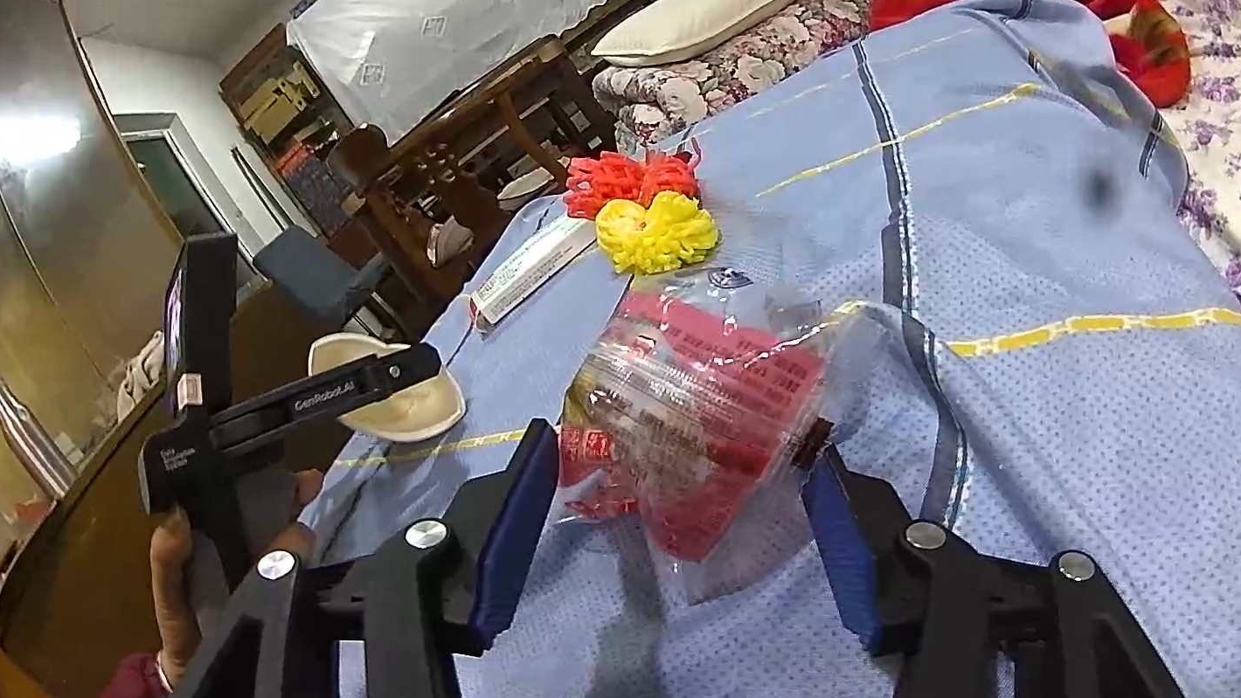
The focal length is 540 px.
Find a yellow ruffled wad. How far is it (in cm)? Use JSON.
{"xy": [669, 234], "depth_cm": 24.1}
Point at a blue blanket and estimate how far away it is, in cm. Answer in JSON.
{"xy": [1071, 384], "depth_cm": 9.7}
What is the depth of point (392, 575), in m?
0.062
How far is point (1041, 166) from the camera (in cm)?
16.0
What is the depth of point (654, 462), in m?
0.113
